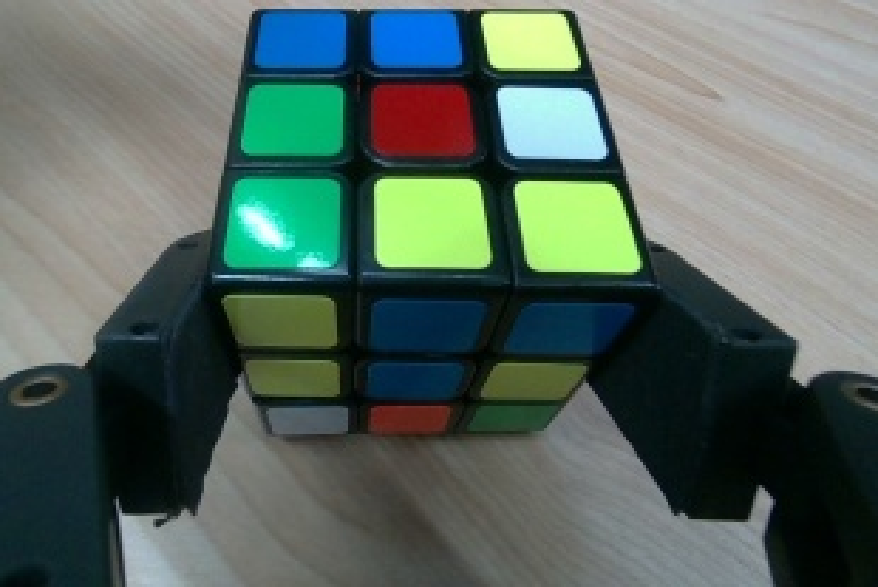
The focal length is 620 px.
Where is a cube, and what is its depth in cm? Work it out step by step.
Location: (431, 205)
Endpoints: (216, 222), (635, 222)
Span in the image = 635 - 216 = 419 px
Real span ≈ 5.0 cm
Distance from the camera = focal length * real span / span in the image = 620 * 5.0 / 419 = 7.4 cm
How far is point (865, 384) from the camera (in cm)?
6.1
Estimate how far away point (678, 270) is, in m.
0.077
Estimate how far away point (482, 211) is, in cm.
7.3
